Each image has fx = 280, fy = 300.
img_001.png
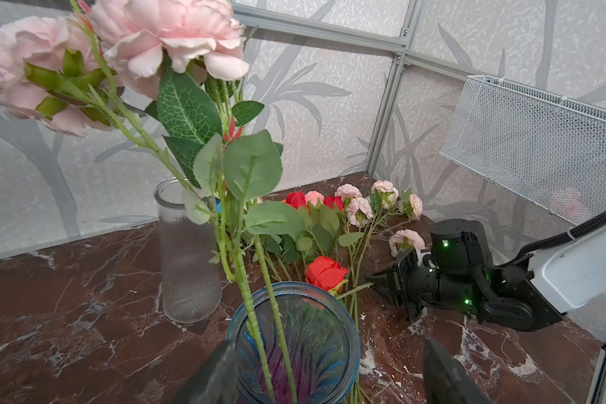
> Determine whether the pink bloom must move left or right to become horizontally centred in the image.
right
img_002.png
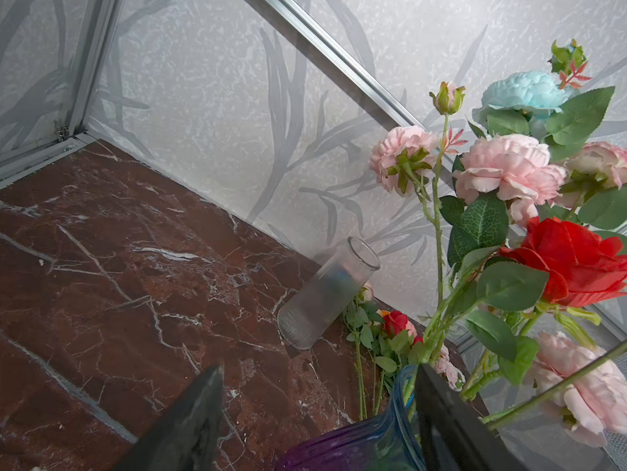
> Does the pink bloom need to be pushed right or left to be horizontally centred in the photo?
left
